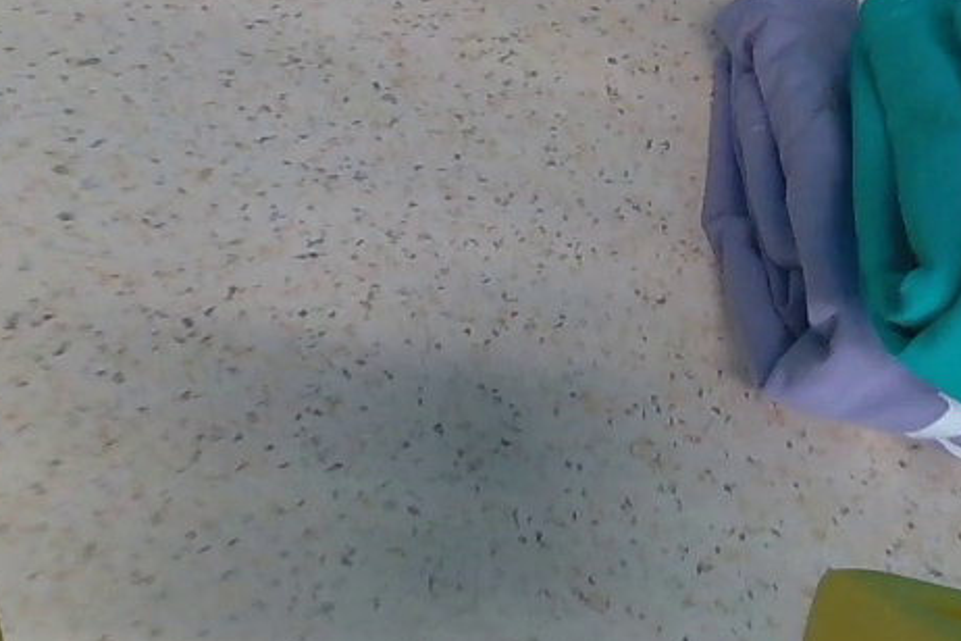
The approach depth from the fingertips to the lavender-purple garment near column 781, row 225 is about 165 millimeters.
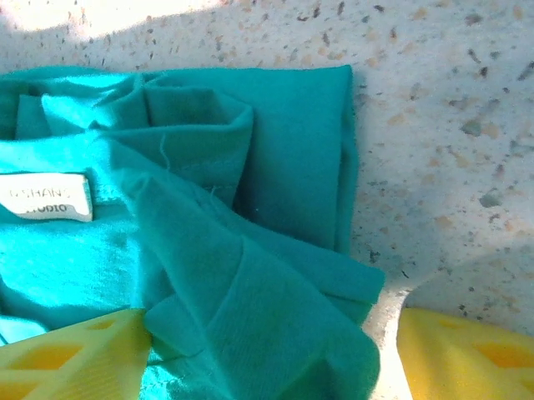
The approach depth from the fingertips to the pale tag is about 22 millimeters.
